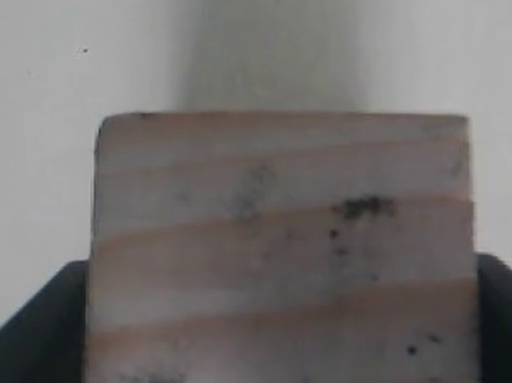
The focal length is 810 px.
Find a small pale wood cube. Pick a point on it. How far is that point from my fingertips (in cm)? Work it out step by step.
Where the fingertips would meet: pixel (281, 322), depth ≈ 12.0 cm
Small pale wood cube: pixel (282, 309), depth ≈ 9.8 cm
Forward = object depth - fingertip depth = 9.8 - 12.0 = -2.2 cm
Right of the fingertips ≈ 0.0 cm
Down from the fingertips ≈ -0.8 cm
Total distance = sqrt(forward^2 + right^2 + down^2) = sqrt((-2.2)^2 + 0.0^2 + (-0.8)^2) = 2.3 cm
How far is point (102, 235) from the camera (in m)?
0.101
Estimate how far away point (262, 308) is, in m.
0.098
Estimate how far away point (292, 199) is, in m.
0.102
